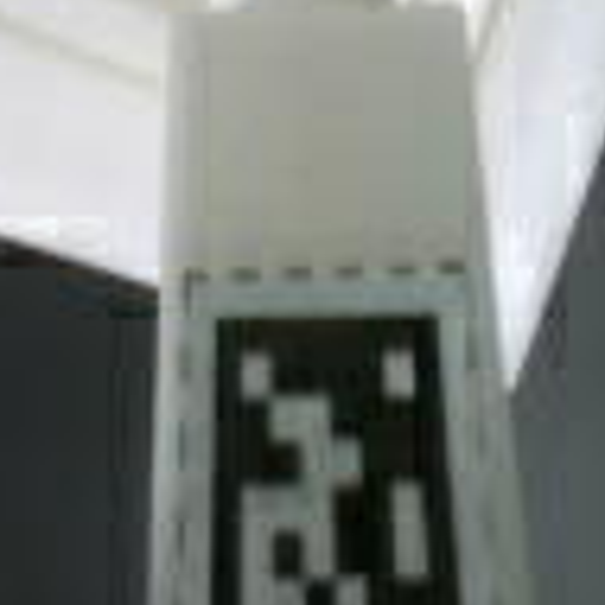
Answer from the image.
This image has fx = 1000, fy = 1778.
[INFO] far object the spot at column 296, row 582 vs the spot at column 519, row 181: spot at column 519, row 181
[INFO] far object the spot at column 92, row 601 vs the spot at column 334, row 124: spot at column 92, row 601
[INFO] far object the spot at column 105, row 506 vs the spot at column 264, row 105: spot at column 105, row 506
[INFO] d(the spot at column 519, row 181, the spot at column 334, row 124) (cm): 7.5
